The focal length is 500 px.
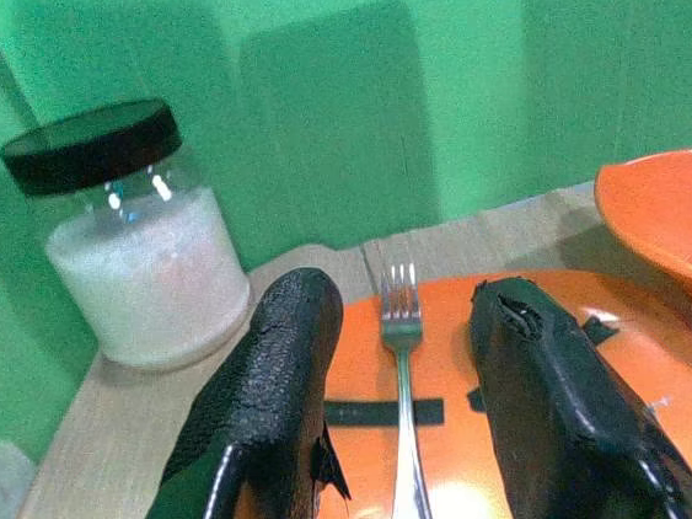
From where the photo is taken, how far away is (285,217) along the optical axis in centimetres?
42.5

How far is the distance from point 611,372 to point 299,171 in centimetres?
36.0

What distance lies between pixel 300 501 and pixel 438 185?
38.1 cm

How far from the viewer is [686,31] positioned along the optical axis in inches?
15.53

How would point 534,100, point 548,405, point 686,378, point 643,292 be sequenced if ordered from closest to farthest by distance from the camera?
point 548,405 < point 686,378 < point 643,292 < point 534,100

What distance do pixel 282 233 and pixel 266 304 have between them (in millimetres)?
350

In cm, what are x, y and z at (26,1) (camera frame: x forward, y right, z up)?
(33.2, -20.9, 16.9)

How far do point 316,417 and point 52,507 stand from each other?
0.268 metres

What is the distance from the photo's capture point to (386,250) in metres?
0.425

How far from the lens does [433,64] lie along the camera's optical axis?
38.2 cm

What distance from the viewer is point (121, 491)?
0.267 m

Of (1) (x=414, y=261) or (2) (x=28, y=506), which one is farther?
(1) (x=414, y=261)

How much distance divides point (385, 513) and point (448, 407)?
6.5cm

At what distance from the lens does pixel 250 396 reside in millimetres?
64

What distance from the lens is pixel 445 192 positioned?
43.3 cm

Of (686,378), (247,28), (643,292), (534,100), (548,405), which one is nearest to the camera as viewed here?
(548,405)

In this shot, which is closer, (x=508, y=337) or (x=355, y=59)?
(x=508, y=337)

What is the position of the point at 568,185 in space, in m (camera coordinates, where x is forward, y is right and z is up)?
(0.446, 0.202, 0.067)

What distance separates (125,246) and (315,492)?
0.269 metres

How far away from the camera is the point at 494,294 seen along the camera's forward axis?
3.43 inches

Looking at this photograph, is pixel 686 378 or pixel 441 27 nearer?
pixel 686 378

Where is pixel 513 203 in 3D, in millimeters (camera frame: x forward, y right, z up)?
(447, 151, 50)

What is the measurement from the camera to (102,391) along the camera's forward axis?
336 mm
